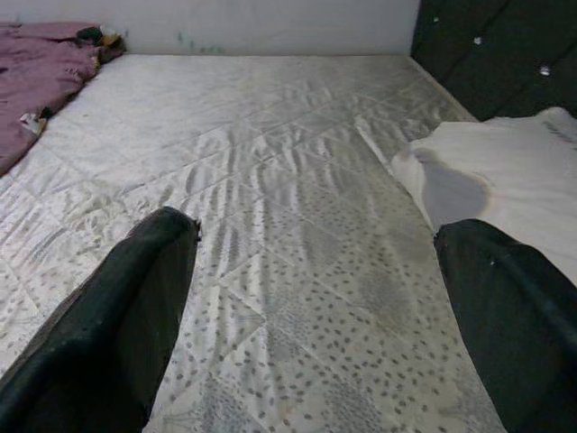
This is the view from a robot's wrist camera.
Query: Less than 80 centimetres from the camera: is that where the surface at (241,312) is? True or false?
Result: true
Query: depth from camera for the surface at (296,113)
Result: The camera is 99.1 centimetres from the surface at (296,113).
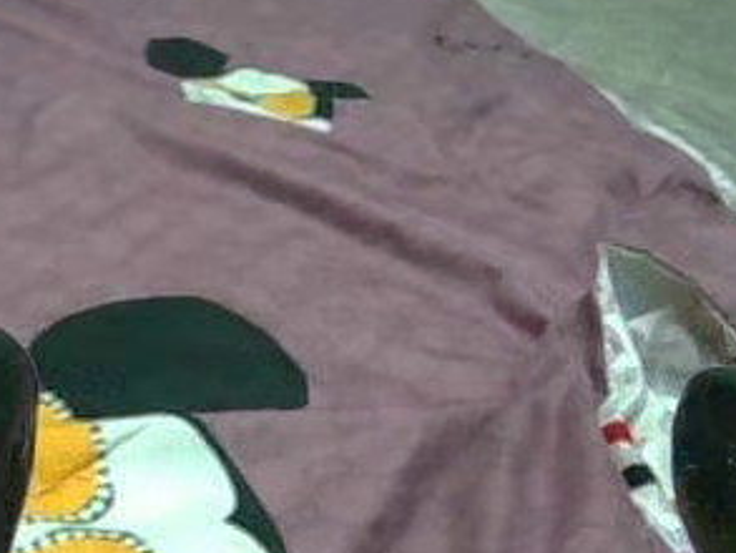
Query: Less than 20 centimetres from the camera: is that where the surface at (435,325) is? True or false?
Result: false
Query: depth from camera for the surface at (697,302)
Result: The camera is 37.5 centimetres from the surface at (697,302).
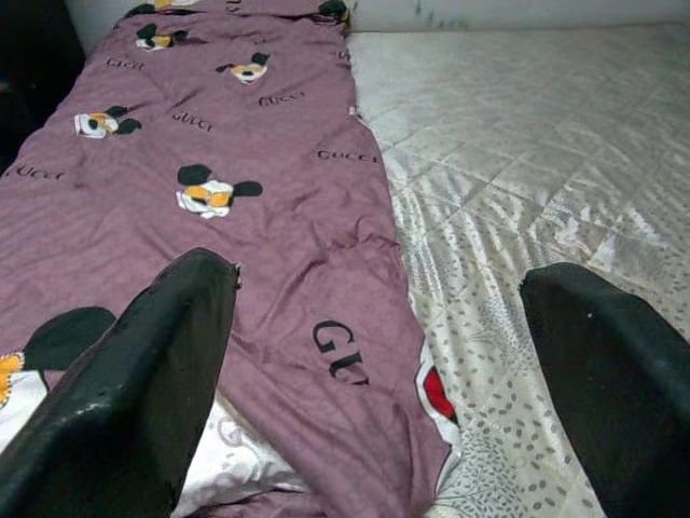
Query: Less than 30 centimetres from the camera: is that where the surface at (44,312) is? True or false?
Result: false
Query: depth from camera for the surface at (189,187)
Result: The camera is 69.4 centimetres from the surface at (189,187).
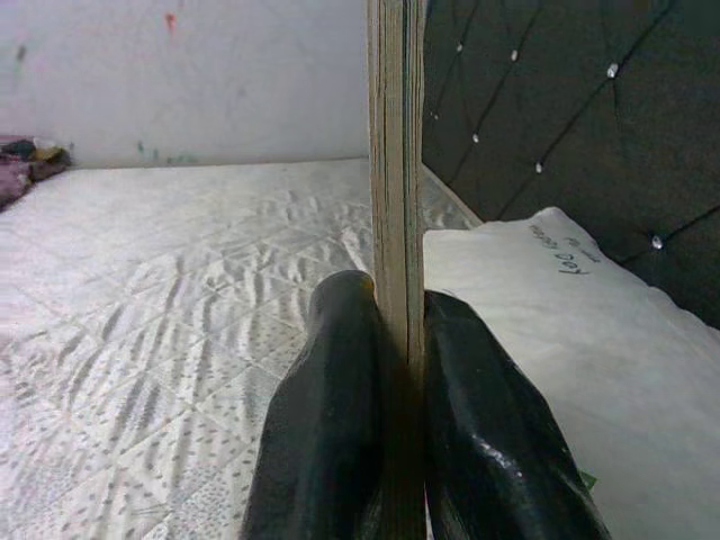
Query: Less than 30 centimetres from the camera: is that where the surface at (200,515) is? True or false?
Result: false
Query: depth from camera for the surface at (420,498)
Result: The camera is 8.0 centimetres from the surface at (420,498).
